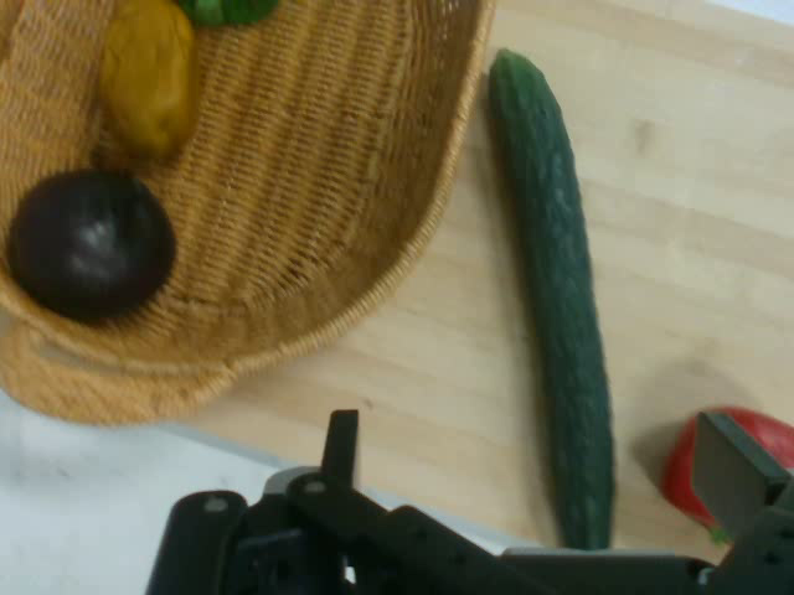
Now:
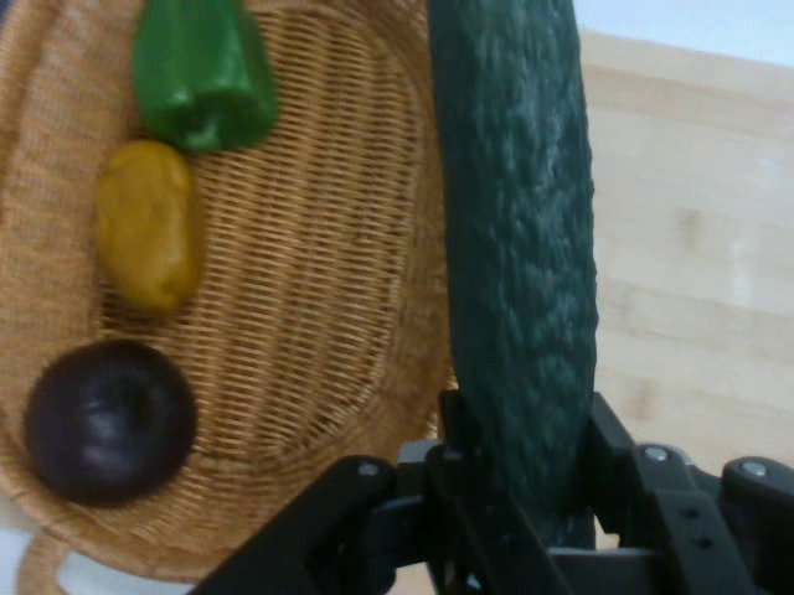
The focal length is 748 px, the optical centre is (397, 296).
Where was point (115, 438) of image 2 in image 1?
[99, 248]
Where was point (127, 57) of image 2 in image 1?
out of view
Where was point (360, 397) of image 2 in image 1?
[331, 256]
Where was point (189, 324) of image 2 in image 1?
[173, 179]
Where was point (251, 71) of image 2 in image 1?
out of view
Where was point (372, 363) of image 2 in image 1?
[346, 228]
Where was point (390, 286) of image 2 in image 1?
[369, 162]
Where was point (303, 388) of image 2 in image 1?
[277, 245]
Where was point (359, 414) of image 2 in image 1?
[329, 272]
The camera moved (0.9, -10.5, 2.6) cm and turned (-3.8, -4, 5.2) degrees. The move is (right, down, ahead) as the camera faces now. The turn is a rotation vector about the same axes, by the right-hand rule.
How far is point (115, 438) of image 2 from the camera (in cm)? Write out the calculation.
Same point in image 1: (99, 248)
Lens distortion: small
Corrected for the turn = (99, 248) rotated by (3.8, 4, -5.2) degrees = (151, 224)
Shift in y = 224 − 438 = -214 px
Pixels from centre = 224 − 296 = -72 px
Depth = (focal length × move down − pixels from centre × move ahead) ÷ shift = (748 × (-10.5) − (-72) × 2.6) ÷ (-214) = (-7854 − (-187.2)) ÷ (-214) = -7666.8 ÷ (-214) = 35.8 cm
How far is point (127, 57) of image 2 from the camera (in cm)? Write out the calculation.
Same point in image 1: out of view, so can't triangulate
Depth by eye ≈ 44.3 cm
